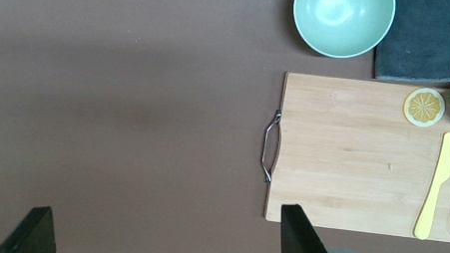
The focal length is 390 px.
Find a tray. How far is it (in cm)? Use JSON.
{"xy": [354, 163], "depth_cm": 58.2}
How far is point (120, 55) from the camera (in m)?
0.582
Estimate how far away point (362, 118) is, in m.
0.571
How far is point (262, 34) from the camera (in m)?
0.569
